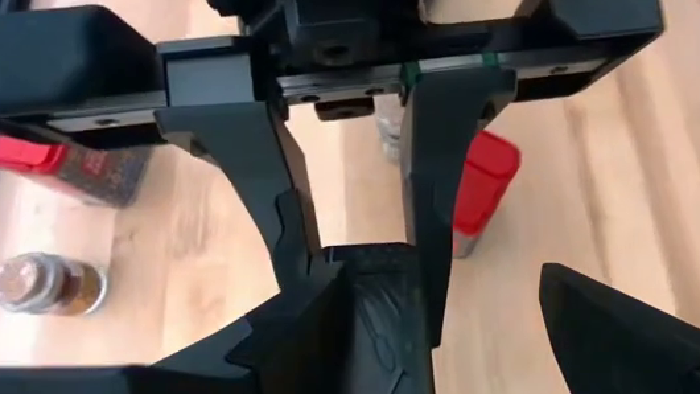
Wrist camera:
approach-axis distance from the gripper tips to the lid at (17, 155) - 169 millimetres
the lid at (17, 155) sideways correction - left: 257 millimetres
